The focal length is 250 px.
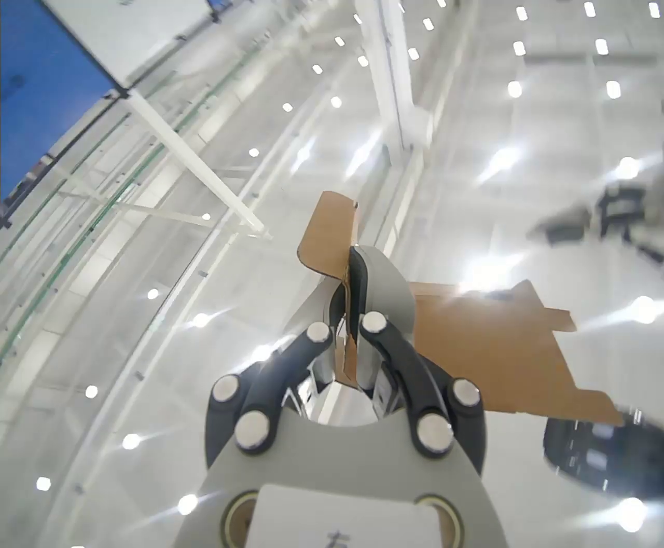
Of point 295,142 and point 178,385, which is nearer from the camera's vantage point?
point 178,385

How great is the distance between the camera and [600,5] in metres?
3.738

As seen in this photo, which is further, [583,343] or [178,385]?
[178,385]

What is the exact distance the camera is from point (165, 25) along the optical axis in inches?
89.22

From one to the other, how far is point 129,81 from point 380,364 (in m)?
3.629

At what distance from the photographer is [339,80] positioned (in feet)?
19.064

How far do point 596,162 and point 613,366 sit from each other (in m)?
2.560

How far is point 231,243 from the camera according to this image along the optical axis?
16.397 feet

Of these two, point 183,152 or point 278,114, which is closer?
point 183,152

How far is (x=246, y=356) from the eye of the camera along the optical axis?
415.1 cm

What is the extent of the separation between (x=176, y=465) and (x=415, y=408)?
525.2 centimetres

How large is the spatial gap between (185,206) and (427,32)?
6.353 m

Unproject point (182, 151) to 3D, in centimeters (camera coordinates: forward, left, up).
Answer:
(338.1, 232.2, 152.0)

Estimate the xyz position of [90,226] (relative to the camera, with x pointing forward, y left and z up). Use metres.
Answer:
(3.991, 4.549, 0.557)

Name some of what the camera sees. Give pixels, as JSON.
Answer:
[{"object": "carton", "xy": [498, 352]}]

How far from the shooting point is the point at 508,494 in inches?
90.79

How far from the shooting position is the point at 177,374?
12.989 ft

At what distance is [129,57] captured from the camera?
211.5cm
